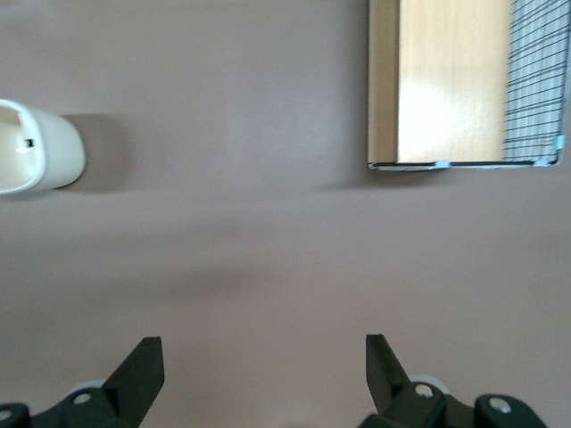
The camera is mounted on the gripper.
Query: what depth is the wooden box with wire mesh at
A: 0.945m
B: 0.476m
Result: B: 0.476m
